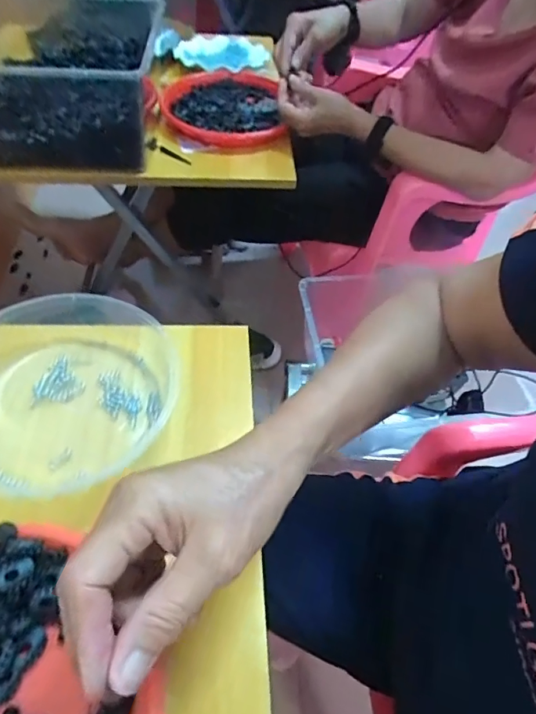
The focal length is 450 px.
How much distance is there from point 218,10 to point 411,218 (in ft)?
4.467

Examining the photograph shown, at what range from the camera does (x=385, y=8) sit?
0.822 metres

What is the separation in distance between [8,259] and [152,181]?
2.582 ft

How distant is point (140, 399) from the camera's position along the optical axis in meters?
0.399

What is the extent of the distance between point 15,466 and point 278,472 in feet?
0.769

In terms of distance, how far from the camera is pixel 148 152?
2.329 ft

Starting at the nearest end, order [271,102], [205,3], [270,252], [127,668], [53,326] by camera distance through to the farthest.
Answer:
[127,668] < [53,326] < [271,102] < [270,252] < [205,3]

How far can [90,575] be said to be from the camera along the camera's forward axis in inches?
7.47

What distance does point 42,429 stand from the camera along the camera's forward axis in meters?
0.375

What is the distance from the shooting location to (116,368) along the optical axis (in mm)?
416

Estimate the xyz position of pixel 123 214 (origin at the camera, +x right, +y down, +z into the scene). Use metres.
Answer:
(-0.289, -0.286, 0.911)

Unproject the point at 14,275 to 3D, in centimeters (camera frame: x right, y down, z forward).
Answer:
(-70.2, -22.6, 126.0)

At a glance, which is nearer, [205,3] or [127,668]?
[127,668]

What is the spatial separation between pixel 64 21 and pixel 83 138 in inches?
18.07

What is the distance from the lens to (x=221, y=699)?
28.4 cm

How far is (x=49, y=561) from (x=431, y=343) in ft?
1.020

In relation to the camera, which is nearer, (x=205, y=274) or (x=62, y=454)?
(x=62, y=454)

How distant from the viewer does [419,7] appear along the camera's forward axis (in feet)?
2.707

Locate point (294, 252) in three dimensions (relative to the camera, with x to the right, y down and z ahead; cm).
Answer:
(5.5, -21.3, 92.4)

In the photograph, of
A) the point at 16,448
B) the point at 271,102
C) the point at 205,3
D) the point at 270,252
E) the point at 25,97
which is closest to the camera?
the point at 16,448

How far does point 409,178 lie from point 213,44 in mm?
559

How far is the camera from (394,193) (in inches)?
28.37

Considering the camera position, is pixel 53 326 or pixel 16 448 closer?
pixel 16 448
